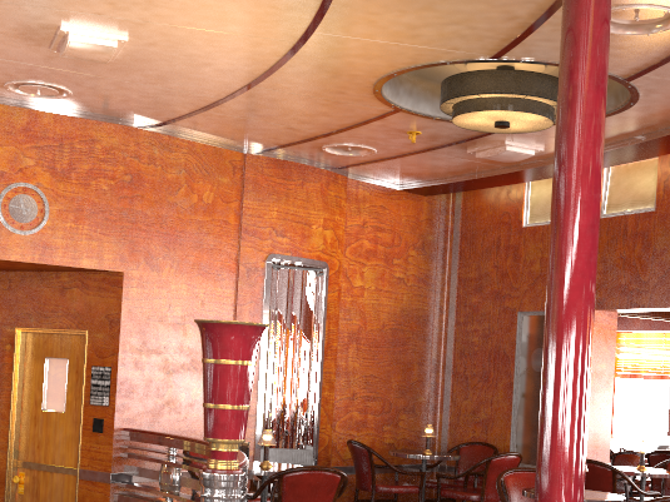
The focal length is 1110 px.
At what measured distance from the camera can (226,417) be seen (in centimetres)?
557

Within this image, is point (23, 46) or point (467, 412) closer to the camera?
point (23, 46)

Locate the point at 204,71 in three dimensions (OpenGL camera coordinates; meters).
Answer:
(-0.81, 1.10, -7.02)

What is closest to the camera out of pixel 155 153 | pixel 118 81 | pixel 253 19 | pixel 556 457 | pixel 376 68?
pixel 556 457

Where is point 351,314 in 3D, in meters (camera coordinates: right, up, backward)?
(0.15, -0.59, -10.17)

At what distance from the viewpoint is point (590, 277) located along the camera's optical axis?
4.64 m

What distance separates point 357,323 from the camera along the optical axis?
10226mm

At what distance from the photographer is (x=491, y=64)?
23.3 ft

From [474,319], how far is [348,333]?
139cm

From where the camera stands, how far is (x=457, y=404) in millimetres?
10828

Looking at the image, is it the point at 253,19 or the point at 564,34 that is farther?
the point at 253,19

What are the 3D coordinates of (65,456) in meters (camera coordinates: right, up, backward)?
(-2.12, -1.62, -8.64)

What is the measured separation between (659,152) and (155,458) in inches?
171

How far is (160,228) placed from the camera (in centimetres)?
868

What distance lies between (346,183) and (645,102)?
3581 mm

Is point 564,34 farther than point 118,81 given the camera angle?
No

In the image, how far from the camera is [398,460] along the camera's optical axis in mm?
10573

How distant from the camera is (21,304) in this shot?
8.97 metres

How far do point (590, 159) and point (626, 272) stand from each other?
477cm

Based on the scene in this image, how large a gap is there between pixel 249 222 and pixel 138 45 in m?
2.94

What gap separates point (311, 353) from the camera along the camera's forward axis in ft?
32.1

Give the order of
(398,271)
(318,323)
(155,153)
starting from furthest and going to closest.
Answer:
(398,271)
(318,323)
(155,153)

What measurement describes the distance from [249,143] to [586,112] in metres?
4.80
